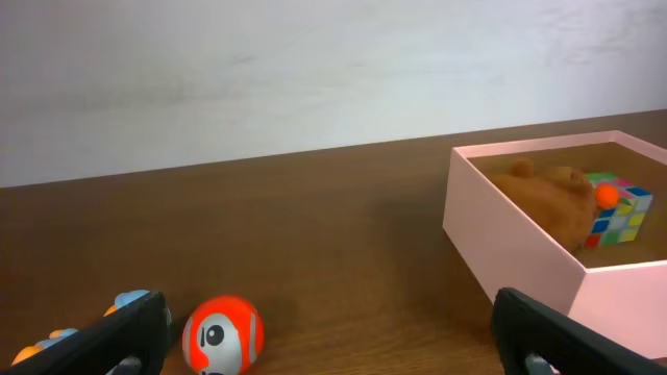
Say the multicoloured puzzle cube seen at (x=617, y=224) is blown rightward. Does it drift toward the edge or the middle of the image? The edge
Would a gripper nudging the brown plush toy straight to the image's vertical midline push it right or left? Left
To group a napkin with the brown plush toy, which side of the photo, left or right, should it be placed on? Right
